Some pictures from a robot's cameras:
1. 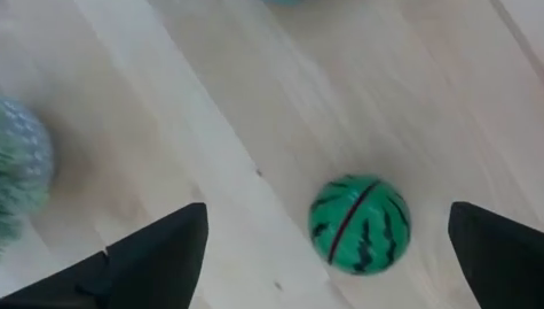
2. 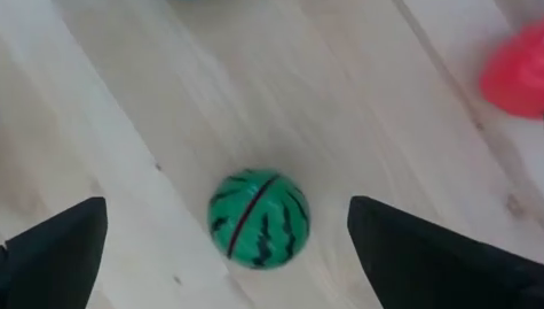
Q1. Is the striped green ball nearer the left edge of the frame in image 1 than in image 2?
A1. no

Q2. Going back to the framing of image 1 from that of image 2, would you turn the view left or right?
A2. left

